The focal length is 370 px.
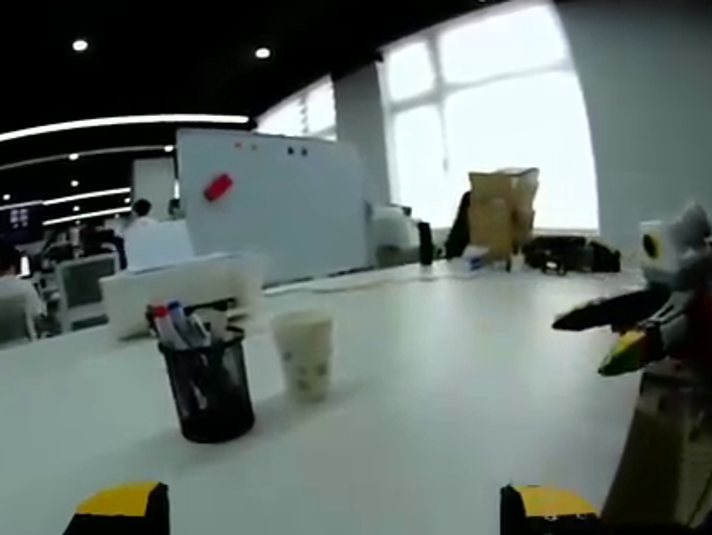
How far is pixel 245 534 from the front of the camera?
0.603 ft

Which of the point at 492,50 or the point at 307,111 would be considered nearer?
the point at 492,50

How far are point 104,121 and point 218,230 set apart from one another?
3404 millimetres

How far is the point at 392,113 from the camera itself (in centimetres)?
309.4

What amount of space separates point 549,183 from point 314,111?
8.938ft

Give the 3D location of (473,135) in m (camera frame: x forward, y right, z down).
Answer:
(2.532, 0.890, -1.016)

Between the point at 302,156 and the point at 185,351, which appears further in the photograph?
the point at 302,156

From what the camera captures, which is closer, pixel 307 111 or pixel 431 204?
pixel 431 204

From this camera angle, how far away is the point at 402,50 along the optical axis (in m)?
2.858

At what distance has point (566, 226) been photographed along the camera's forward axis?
2112 millimetres

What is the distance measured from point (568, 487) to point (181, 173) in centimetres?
128.9

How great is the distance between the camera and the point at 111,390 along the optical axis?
42.6cm

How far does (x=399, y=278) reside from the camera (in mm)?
1324

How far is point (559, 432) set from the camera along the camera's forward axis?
27.5 centimetres

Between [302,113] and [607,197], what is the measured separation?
3375 mm

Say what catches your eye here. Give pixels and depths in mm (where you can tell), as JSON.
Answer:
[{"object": "black mesh pen holder", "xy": [209, 383]}, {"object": "white table", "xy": [364, 475], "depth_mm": 252}, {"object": "cardboard box", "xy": [502, 213], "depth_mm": 1586}, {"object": "white paper cup", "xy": [304, 354], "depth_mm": 382}]

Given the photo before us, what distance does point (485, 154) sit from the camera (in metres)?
2.487

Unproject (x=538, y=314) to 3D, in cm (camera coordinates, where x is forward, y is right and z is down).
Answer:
(69.9, 39.1, 8.8)
